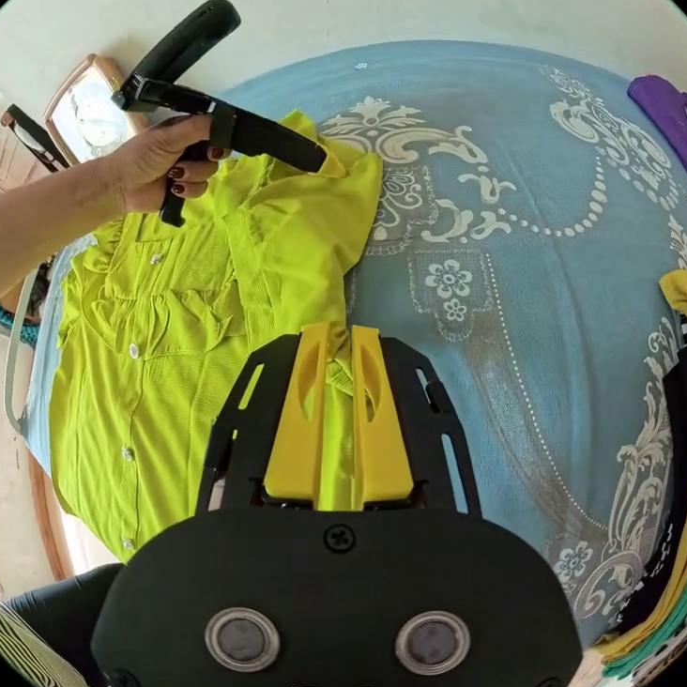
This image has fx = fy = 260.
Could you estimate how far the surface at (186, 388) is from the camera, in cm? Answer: The depth is 23 cm.
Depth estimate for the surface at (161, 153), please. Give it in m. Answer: That's 0.13 m.
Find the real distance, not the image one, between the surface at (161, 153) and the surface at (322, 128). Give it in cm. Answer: My estimate is 23 cm.
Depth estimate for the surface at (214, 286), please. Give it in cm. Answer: I'd say 25 cm.
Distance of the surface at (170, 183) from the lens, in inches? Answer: Roughly 6 in.
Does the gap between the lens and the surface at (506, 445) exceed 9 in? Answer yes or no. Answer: no
